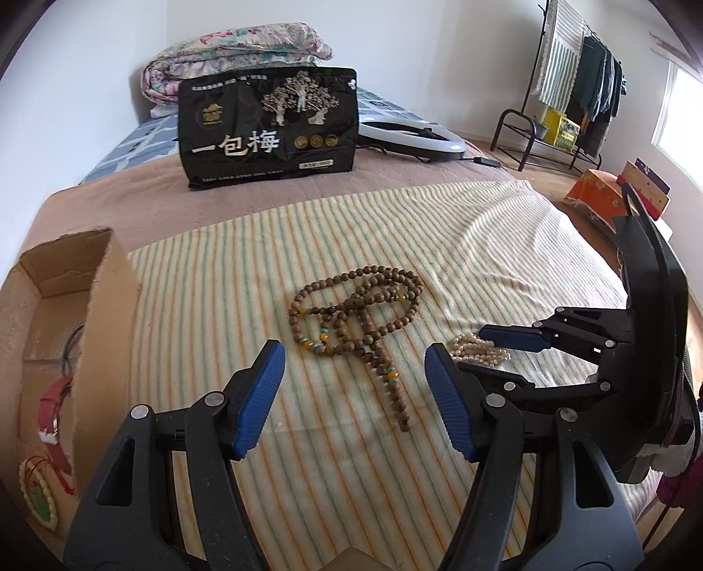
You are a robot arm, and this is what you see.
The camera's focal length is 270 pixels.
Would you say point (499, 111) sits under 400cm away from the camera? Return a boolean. true
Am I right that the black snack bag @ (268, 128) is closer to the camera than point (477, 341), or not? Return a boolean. false
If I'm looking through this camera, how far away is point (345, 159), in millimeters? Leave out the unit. 347
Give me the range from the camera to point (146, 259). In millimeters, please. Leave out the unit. 208
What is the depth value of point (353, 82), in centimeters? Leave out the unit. 29.2
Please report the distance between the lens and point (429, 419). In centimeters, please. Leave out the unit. 14.8
